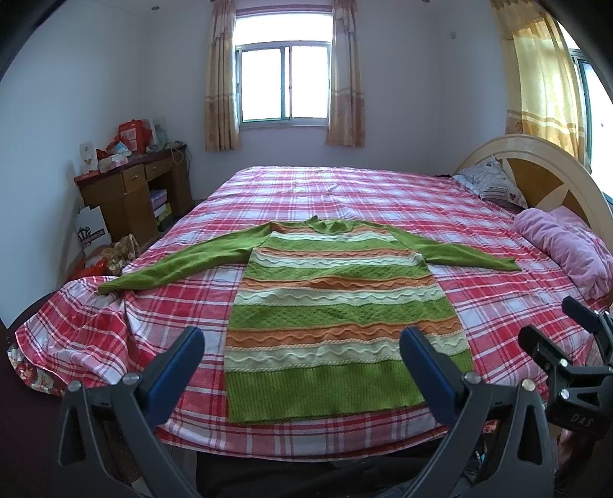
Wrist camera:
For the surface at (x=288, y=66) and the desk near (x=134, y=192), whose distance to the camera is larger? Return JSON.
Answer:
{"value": "surface at (x=288, y=66)"}
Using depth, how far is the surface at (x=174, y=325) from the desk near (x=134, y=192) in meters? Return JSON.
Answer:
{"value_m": 1.58}
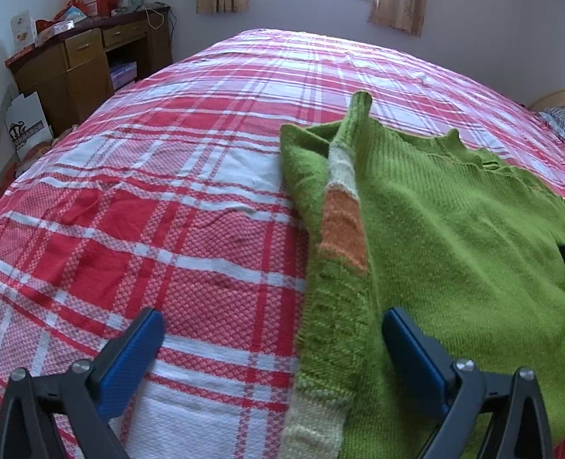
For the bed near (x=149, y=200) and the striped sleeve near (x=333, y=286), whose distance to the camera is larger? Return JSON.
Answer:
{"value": "bed"}
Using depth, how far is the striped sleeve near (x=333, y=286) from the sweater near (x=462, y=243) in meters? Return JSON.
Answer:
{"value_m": 0.10}
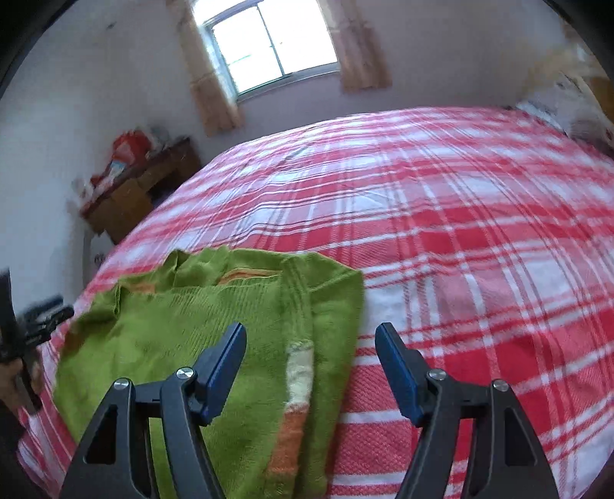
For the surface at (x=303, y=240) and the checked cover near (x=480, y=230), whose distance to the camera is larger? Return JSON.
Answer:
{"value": "surface at (x=303, y=240)"}
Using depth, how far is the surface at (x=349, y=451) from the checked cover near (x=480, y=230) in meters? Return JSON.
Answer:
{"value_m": 0.22}
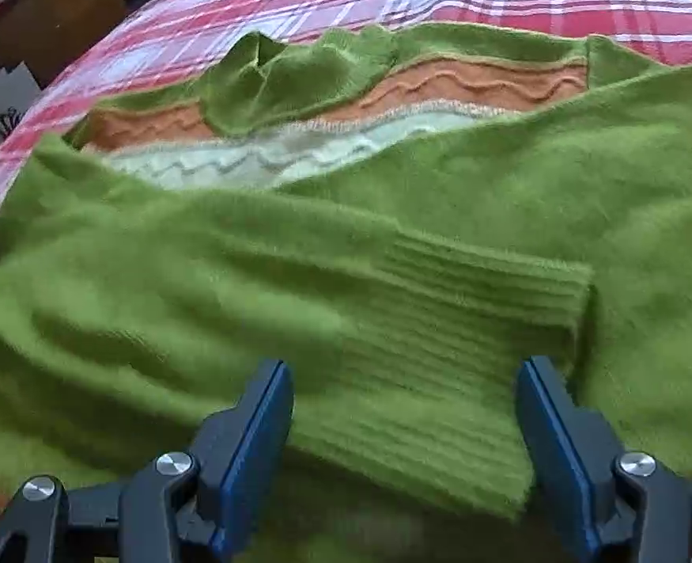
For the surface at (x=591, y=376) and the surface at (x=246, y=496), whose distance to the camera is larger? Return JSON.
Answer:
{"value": "surface at (x=591, y=376)"}
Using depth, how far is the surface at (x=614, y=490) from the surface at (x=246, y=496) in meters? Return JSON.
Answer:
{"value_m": 0.06}
